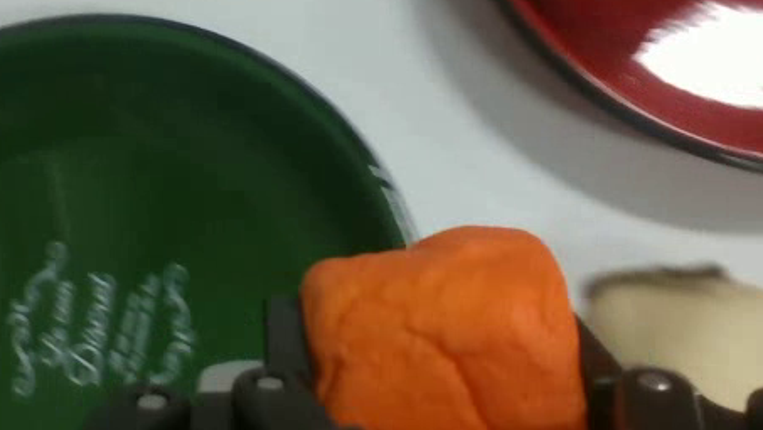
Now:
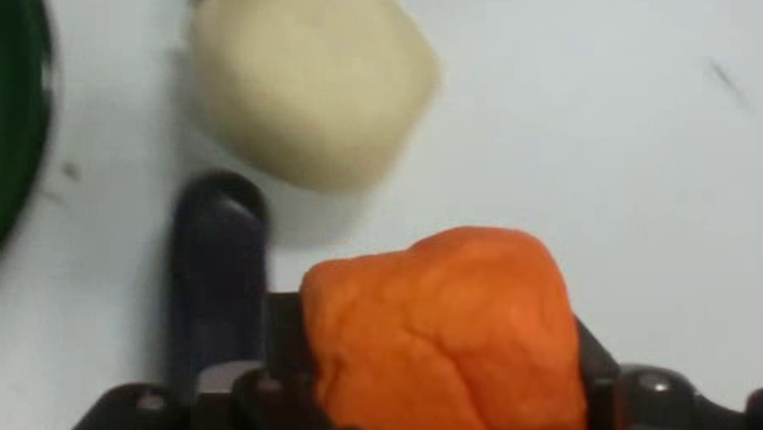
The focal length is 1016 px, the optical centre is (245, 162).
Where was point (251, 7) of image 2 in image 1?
[697, 334]
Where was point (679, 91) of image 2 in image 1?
out of view
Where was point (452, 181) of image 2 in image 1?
out of view
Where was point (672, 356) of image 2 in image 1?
out of view
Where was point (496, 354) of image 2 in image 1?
moved
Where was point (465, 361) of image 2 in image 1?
moved
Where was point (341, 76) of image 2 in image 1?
out of view
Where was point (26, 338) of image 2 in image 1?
out of view
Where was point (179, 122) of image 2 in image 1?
hidden
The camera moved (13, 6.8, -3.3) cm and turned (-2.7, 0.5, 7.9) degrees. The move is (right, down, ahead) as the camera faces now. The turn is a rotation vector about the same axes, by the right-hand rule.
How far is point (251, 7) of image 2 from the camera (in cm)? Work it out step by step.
In image 1: (697, 334)
Lens distortion: small
With the camera's turn undone = (697, 334) rotated by (2.7, -0.5, -7.9) degrees = (700, 222)
Disparity in x = 700 - 251 = 449 px
Pixels from centre = 700 - 245 = 455 px
Depth = (focal length × move right - pixels from centre × move ahead) / disparity = (1016 × 13 - 455 × (-3.3)) / 449 = (13208 - (-1501.5)) / 449 = 14709.5 / 449 = 32.8 cm
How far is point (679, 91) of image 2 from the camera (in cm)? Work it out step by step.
In image 1: out of view, so can't triangulate
Estimated depth ≈ 37.6 cm
